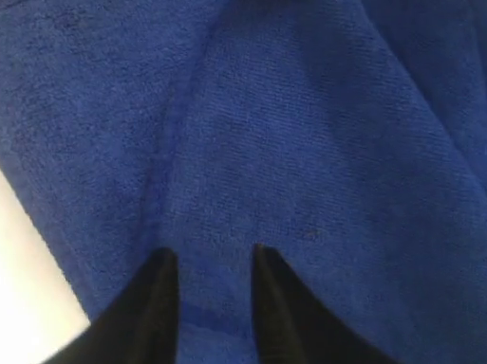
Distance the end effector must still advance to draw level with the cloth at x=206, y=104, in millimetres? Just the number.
42
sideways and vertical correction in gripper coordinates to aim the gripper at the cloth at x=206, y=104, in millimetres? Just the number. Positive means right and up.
-2, 36
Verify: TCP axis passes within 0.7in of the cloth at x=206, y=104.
no
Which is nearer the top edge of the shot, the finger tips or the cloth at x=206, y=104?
the cloth at x=206, y=104
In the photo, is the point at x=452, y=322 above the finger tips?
no
